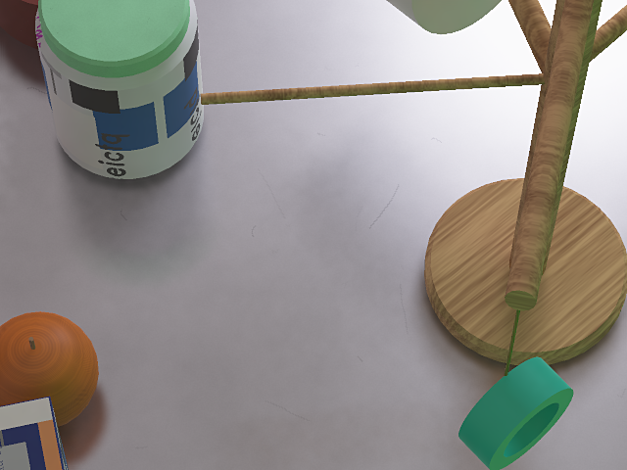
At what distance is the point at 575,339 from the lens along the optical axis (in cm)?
118.1

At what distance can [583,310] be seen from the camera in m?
1.189

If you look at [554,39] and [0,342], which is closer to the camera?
[554,39]

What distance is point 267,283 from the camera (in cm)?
121.2

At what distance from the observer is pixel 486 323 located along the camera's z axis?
46.67 inches

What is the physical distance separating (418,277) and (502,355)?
6.9 cm

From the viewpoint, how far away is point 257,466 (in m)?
1.161

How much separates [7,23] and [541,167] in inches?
19.52

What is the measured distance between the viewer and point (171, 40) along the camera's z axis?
3.759 ft

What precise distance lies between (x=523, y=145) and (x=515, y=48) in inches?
2.58

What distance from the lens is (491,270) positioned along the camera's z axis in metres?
1.200

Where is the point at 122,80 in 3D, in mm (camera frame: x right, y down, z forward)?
(-100, -81, 1151)

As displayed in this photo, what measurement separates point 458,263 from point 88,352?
21.0 centimetres

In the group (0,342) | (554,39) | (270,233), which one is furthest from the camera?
(270,233)

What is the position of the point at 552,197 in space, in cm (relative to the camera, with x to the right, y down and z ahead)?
(9.4, -1.5, 86.4)

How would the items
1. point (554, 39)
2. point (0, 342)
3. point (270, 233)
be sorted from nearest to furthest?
point (554, 39) → point (0, 342) → point (270, 233)

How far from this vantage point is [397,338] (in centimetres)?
119.6

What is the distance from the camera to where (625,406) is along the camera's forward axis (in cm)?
117.8

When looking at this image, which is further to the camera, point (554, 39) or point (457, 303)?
point (457, 303)

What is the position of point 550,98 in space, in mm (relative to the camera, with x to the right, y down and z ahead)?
(97, -56, 898)

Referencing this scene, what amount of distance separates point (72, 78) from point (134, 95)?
34 mm

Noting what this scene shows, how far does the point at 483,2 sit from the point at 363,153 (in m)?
0.152

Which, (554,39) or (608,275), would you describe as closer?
(554,39)
